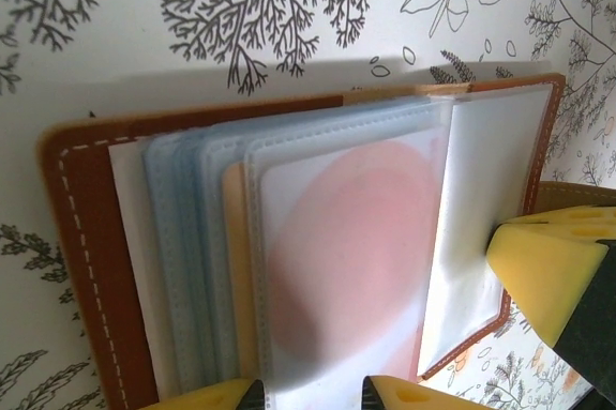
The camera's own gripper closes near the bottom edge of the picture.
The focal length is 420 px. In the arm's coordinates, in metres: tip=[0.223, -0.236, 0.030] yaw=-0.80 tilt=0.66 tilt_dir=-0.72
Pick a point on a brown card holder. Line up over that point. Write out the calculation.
Brown card holder: at (73, 150)
Where the gripper would land: (298, 383)
Error right in the image ≈ -0.033 m
Error up in the image ≈ 0.058 m
Image right, in the arm's axes = (cos(yaw), sin(yaw)) = (cos(-0.80), sin(-0.80)) = (0.697, -0.717)
Image up, in the arm's axes = (-sin(yaw), cos(yaw)) = (0.717, 0.697)
Move = error right · image right + error up · image up = -0.033 · (0.697, -0.717) + 0.058 · (0.717, 0.697) = (0.019, 0.064) m
Goal = tip + move = (0.223, -0.236) + (0.019, 0.064) = (0.242, -0.172) m
Distance to move = √(0.019² + 0.064²) = 0.067 m
Lined up already (within 0.02 m)? 0.067 ≥ 0.02, so no
